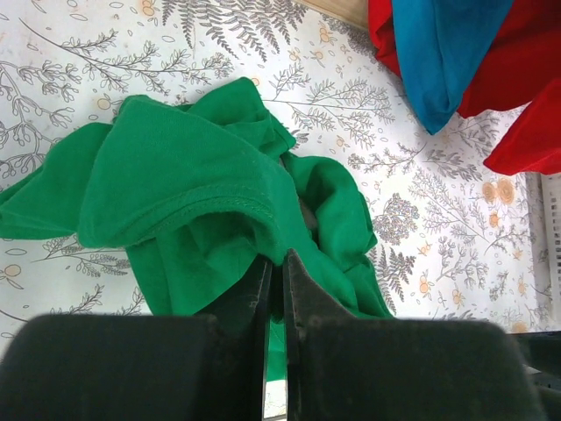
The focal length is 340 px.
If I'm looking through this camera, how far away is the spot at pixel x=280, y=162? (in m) about 0.309 meters
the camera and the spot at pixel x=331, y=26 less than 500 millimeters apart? yes
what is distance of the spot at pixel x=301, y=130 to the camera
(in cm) about 34.4 centimeters
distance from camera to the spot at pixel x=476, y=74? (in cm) about 39.8 centimeters
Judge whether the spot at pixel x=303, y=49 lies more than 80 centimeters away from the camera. no
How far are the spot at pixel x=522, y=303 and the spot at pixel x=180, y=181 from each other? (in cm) about 52.1 centimeters
